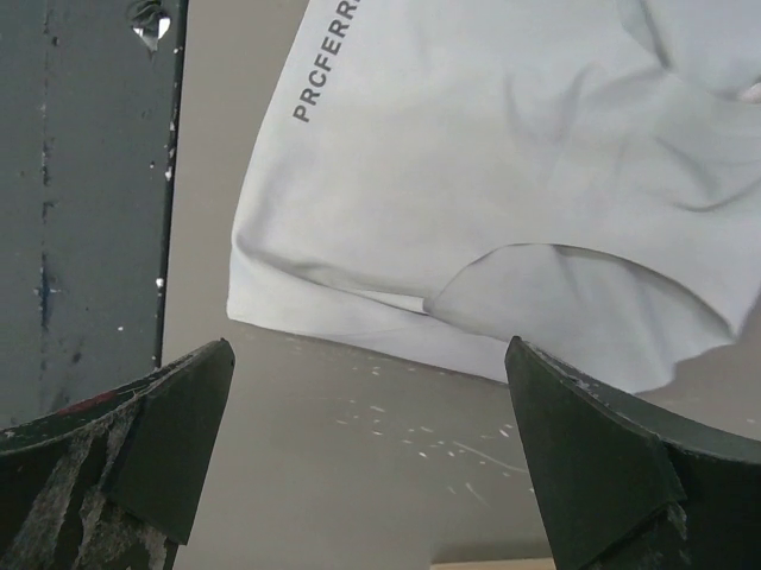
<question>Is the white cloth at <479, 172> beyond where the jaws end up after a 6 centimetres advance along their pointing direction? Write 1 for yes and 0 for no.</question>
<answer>1</answer>
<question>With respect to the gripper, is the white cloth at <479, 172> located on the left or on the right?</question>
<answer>Right.</answer>
